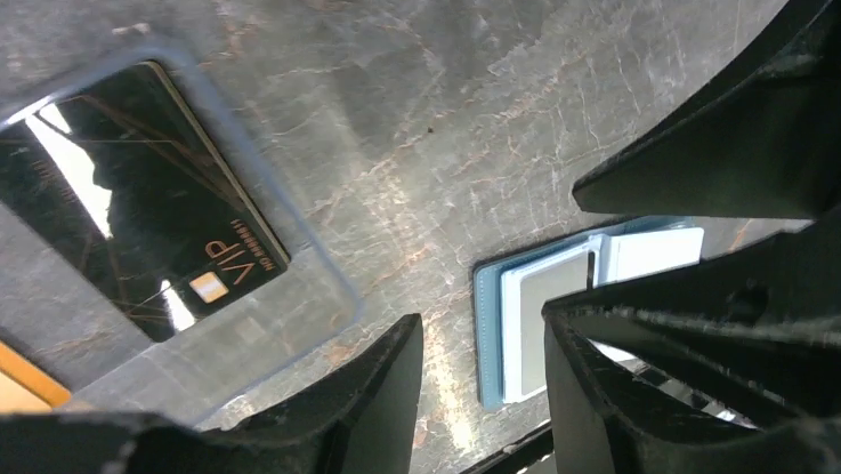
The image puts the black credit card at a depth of 0.163 meters.
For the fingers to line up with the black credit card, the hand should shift 0.122 meters left.
